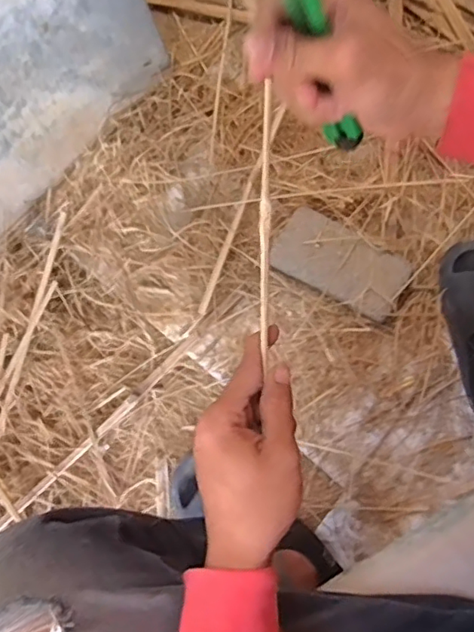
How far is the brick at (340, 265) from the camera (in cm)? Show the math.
Endpoints: (279, 232), (399, 295)
Real size ≈ 21.5 cm
Size in the image = √((399 − 279)² + (295 − 232)²) = 136 px
Focal length ≈ 560 px
Distance = focal length × real size / size in the image = 560 × 21.5 / 136 = 88.5 cm
